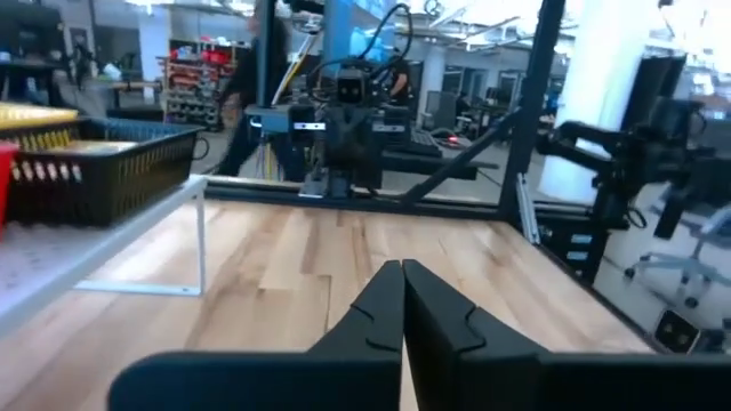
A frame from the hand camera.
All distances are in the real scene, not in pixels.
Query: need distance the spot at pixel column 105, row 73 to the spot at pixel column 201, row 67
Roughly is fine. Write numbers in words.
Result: one hundred two centimetres
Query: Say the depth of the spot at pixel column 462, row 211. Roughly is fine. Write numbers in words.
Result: seventy-eight centimetres
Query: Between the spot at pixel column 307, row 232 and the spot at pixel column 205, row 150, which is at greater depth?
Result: the spot at pixel column 205, row 150
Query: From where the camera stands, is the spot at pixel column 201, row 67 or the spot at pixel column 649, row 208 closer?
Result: the spot at pixel column 649, row 208
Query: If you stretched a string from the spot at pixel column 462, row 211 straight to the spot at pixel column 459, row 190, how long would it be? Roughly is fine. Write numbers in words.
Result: fifteen centimetres
